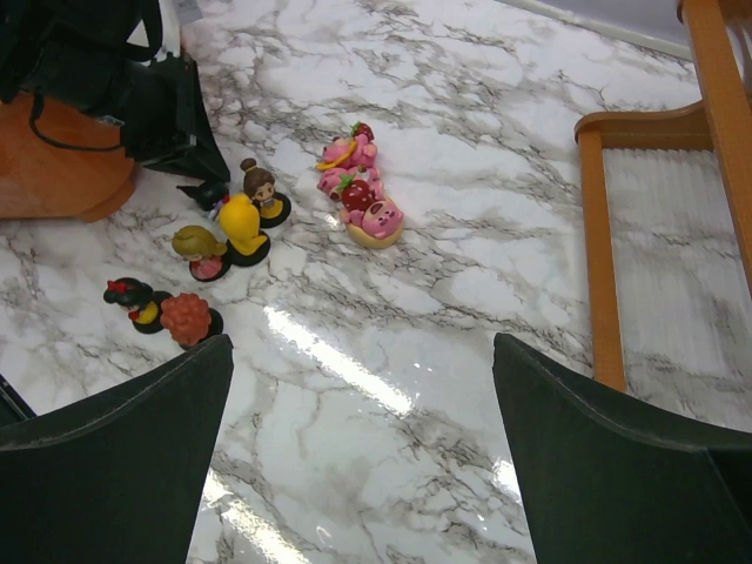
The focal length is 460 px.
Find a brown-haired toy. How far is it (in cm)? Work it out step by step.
Pixel: (273, 205)
Endpoints: (249, 159), (280, 223)
Apparent size = √((280 − 249)² + (223 − 159)²) = 71 px
Physical size ≈ 7.1 cm
Distance from the camera = focal length × physical size ÷ apparent size = 460 × 7.1 ÷ 71 = 46.0 cm
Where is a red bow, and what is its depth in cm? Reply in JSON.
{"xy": [119, 287], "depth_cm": 40.5}
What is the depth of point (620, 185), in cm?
45.1
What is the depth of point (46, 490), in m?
0.067
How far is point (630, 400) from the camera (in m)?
0.091
